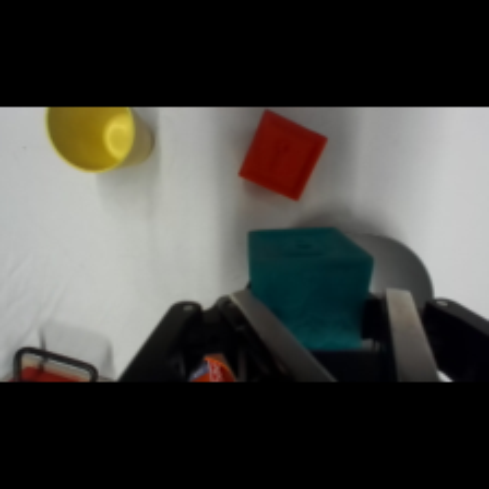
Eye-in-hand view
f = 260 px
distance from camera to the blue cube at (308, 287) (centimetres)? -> That's 11.5 cm.
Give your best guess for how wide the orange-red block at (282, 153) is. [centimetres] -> My estimate is 5.3 cm.
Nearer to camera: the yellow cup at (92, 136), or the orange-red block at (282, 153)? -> the orange-red block
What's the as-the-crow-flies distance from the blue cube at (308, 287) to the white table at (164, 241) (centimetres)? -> Best guess: 25.7 cm.
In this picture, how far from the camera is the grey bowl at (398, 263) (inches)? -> Estimated at 11.9 in.
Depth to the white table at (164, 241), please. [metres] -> Maybe 0.335 m.
